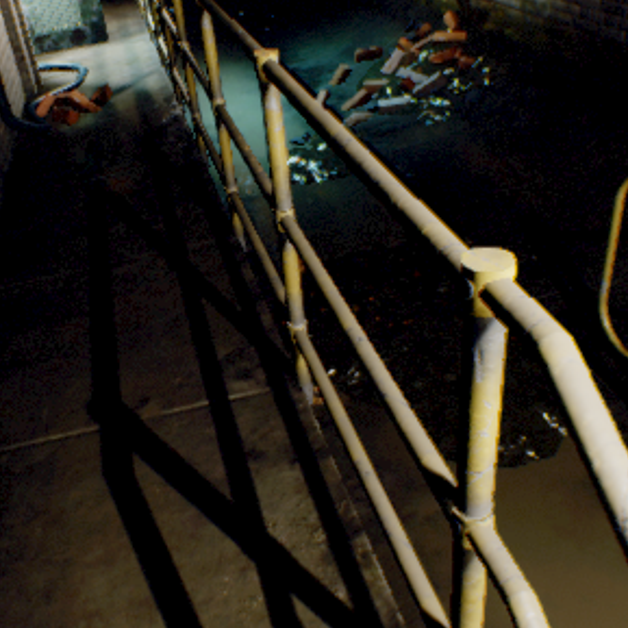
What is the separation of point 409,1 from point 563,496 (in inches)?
273

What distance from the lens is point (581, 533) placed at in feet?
10.9

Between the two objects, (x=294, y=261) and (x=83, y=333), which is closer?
(x=294, y=261)

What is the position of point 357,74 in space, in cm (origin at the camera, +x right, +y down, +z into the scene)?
(44, -281, 830)

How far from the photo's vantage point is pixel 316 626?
1.92m

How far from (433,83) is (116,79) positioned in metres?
3.11

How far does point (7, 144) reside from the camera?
4.94 meters

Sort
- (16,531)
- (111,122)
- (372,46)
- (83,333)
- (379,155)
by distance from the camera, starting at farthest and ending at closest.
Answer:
(372,46) → (379,155) → (111,122) → (83,333) → (16,531)

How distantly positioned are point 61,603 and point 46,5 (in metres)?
7.40

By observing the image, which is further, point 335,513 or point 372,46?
point 372,46

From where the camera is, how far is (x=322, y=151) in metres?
6.99

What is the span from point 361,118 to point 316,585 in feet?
19.2

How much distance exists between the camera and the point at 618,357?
160 inches

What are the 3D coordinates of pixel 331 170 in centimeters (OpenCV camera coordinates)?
(10, -133, 649)

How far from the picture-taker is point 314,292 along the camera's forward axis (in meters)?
4.75

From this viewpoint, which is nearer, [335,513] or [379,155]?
[335,513]

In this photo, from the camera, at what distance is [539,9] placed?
636cm

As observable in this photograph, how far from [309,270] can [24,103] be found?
5.37 meters

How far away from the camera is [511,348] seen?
4.24m

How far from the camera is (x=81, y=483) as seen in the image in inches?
92.2

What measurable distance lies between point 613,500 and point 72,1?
8.23m

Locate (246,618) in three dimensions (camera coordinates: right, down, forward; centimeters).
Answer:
(-20, 83, 194)

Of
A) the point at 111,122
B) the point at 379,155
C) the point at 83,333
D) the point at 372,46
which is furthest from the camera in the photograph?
the point at 372,46
